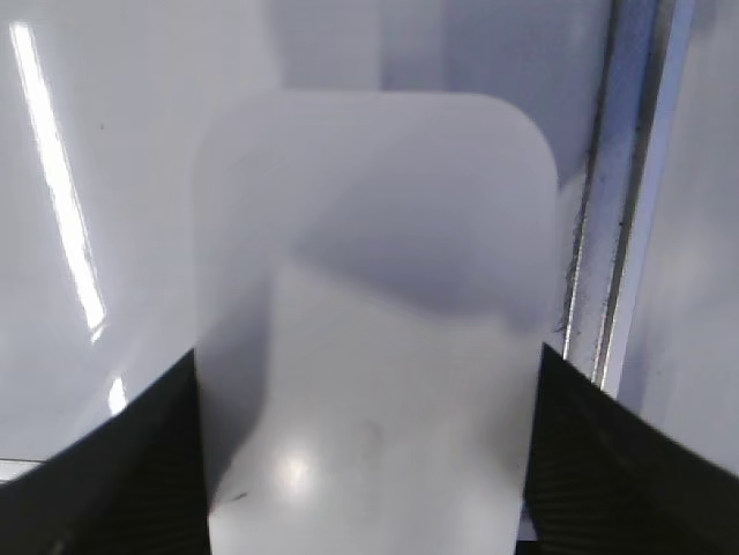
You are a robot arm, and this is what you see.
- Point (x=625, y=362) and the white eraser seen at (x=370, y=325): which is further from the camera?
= point (x=625, y=362)
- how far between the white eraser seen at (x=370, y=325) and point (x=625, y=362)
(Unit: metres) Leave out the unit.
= 0.137
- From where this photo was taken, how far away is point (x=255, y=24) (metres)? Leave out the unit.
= 0.157
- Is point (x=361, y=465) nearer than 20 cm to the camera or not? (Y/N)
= Y
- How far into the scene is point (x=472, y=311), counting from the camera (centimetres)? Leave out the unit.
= 9.7
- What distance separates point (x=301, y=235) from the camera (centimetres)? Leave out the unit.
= 9.4
